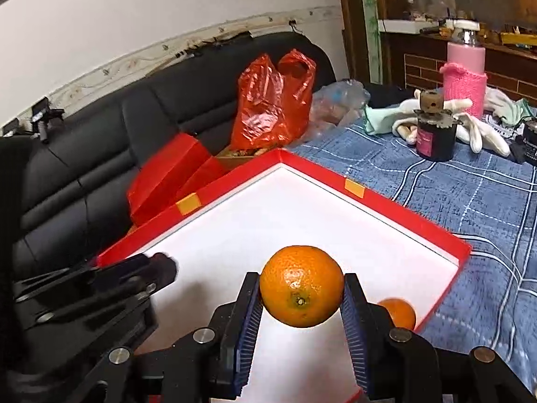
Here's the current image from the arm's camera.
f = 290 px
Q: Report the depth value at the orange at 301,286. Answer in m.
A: In this image, the depth of the orange at 301,286 is roughly 0.102m.
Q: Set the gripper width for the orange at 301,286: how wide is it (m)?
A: The physical width of the orange at 301,286 comes out to 0.032m.
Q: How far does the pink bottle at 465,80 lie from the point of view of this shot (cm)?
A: The pink bottle at 465,80 is at a depth of 37.9cm.
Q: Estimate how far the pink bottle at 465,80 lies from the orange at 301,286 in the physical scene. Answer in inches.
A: The distance of the orange at 301,286 from the pink bottle at 465,80 is about 17.7in.
